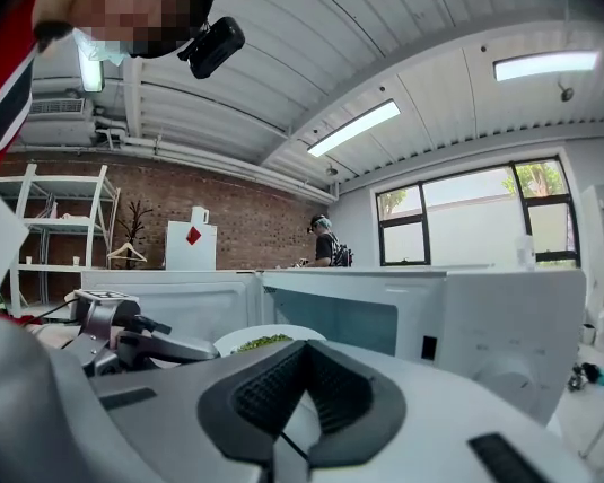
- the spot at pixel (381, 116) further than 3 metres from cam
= nope
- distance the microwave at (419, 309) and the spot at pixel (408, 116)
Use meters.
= 2.32
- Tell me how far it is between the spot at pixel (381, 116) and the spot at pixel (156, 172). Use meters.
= 2.64
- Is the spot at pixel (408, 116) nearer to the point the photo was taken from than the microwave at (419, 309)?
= nope
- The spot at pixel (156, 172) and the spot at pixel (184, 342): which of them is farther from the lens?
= spot at pixel (156, 172)
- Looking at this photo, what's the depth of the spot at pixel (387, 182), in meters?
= 2.61
